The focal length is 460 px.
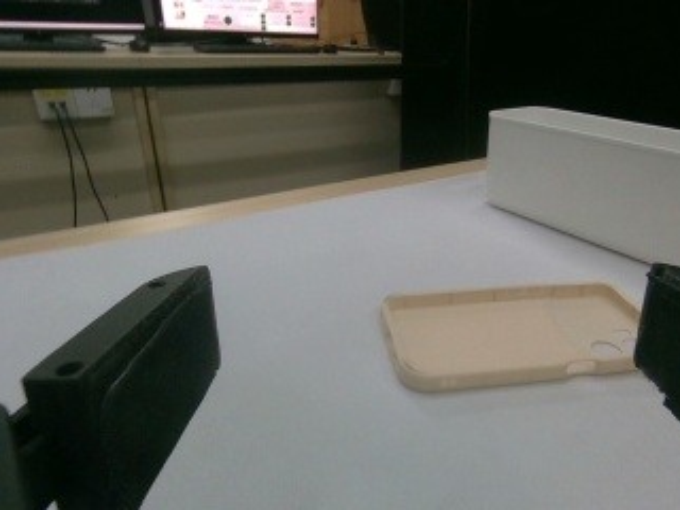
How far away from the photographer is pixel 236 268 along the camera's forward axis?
13.83 inches

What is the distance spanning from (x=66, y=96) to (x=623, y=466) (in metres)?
1.418

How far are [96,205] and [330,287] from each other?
127.4 cm

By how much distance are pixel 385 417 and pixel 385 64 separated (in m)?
1.276

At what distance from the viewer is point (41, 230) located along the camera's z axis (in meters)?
1.339

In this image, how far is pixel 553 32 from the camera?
1.128 metres

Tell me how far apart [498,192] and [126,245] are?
0.344 meters

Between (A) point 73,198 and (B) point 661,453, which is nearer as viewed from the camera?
(B) point 661,453

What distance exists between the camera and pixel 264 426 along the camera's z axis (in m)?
0.219

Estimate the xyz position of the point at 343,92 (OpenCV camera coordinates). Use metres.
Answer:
(0.015, -0.597, 1.701)

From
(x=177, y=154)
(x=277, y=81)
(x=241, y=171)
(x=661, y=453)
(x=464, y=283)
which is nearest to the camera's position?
(x=661, y=453)

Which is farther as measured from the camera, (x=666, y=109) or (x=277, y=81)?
(x=277, y=81)

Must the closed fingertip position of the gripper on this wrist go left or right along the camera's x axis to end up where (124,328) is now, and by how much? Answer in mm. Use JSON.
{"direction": "left", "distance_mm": 50}

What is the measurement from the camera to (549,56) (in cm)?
115.4

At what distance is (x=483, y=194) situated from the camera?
1.653 ft

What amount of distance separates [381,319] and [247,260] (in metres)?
0.126

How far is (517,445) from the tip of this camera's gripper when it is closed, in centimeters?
13.7

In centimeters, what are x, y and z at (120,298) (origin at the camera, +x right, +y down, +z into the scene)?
(-14.4, 2.9, 31.7)

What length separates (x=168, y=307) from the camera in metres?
0.077

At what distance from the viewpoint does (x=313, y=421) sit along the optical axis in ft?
0.720

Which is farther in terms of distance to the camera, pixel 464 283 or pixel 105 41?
pixel 105 41

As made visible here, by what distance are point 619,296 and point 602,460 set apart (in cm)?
14.3

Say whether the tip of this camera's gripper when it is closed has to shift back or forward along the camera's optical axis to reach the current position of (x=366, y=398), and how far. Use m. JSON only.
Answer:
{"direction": "forward", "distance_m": 0.120}

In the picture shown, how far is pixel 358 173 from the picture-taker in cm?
187.9

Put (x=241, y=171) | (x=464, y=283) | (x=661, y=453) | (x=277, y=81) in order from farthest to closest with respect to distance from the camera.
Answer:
1. (x=241, y=171)
2. (x=277, y=81)
3. (x=464, y=283)
4. (x=661, y=453)

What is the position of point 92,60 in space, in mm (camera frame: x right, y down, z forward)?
(-492, -389, 965)

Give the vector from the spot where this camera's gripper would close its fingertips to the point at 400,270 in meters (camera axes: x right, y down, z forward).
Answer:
(0.027, 0.005, 0.238)
